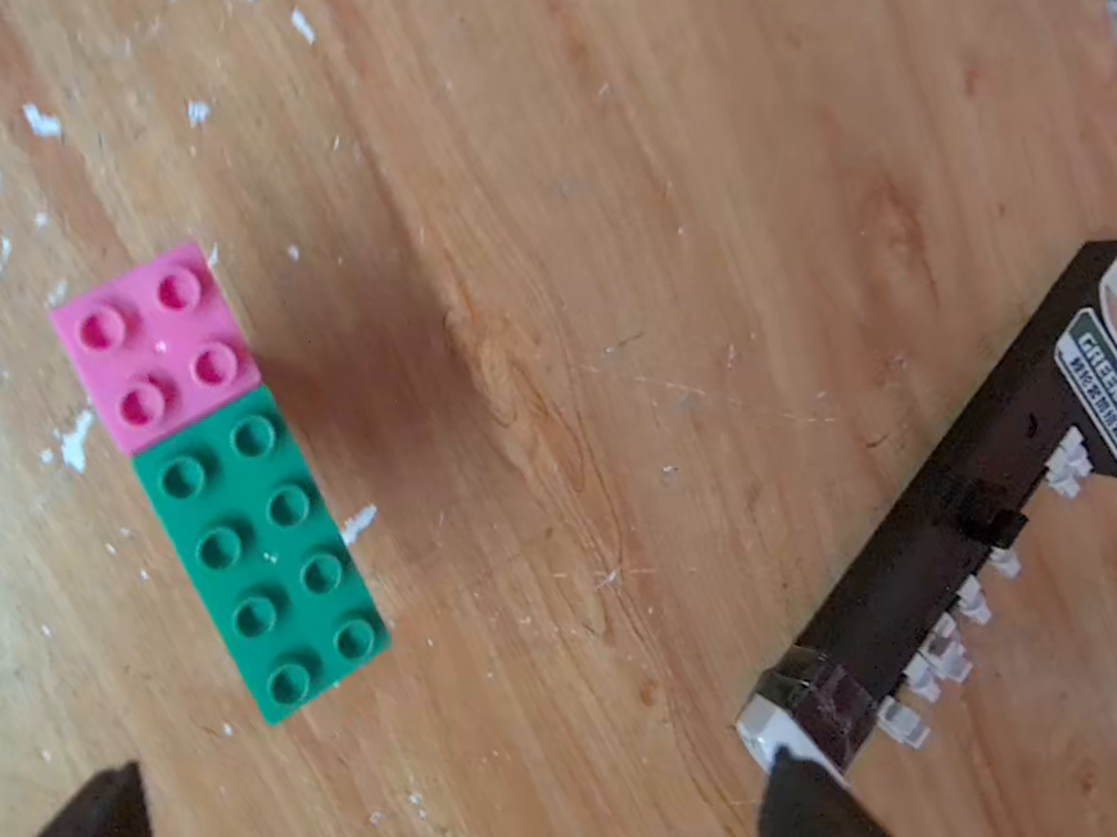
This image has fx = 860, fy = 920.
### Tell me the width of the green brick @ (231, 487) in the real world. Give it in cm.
3.1

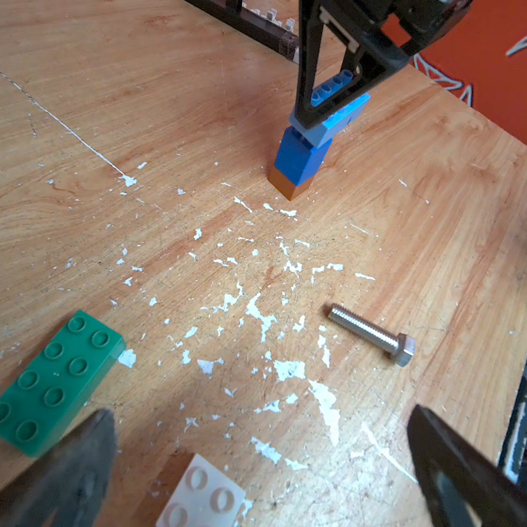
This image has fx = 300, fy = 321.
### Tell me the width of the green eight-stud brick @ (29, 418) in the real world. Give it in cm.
3.5

